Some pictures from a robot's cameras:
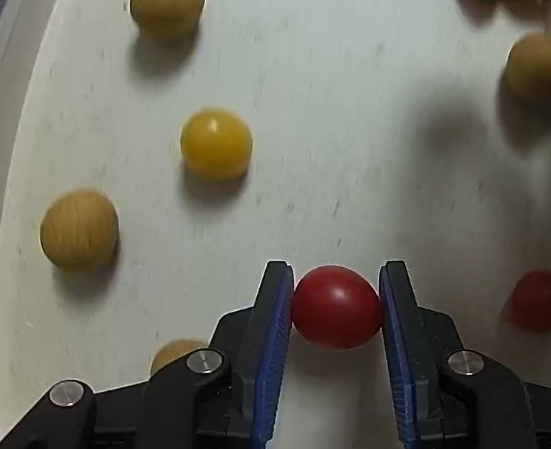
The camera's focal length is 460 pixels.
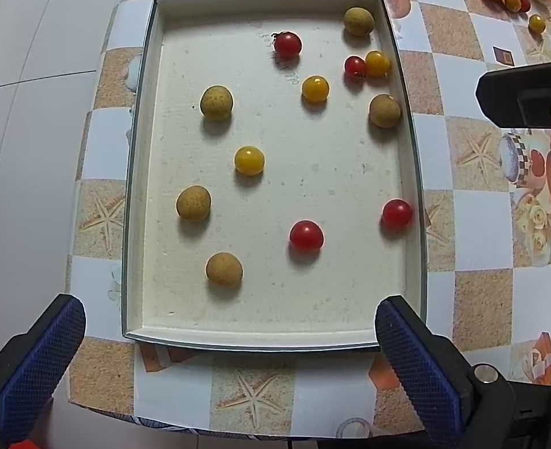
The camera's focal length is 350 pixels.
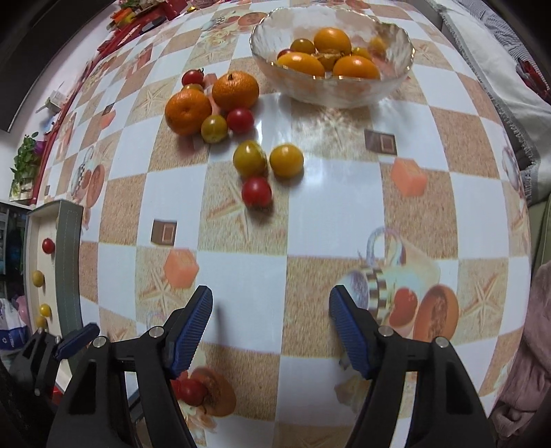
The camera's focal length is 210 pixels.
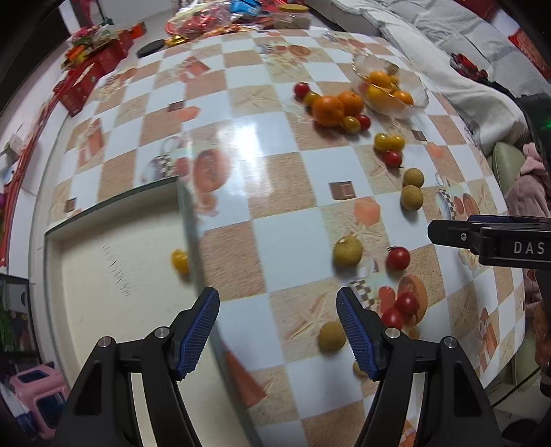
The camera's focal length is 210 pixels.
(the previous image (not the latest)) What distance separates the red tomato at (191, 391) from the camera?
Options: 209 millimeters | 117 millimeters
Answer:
117 millimeters
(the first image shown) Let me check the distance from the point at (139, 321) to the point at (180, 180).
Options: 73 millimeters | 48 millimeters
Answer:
48 millimeters
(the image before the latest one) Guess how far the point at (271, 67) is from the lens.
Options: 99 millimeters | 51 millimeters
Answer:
99 millimeters
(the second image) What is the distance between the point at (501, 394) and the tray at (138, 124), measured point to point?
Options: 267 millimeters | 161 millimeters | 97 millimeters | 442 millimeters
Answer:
267 millimeters
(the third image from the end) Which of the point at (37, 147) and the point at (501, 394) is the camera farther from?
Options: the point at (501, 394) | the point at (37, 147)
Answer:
the point at (37, 147)
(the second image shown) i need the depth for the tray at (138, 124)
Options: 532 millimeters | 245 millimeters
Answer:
245 millimeters
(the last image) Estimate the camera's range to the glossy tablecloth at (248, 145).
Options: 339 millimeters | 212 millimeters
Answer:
212 millimeters
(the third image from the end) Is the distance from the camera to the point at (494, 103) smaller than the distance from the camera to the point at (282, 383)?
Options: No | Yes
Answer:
Yes
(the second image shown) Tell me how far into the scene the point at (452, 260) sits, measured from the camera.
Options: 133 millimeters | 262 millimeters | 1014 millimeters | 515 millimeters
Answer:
262 millimeters
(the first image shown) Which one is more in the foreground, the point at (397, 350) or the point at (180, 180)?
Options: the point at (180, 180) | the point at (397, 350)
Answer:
the point at (397, 350)
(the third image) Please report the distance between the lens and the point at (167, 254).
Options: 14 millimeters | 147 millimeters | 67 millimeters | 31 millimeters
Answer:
147 millimeters
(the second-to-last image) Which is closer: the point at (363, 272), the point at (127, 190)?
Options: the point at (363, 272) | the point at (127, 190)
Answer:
the point at (363, 272)
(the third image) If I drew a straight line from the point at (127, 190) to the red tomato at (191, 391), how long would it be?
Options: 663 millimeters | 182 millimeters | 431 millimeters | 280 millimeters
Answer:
182 millimeters
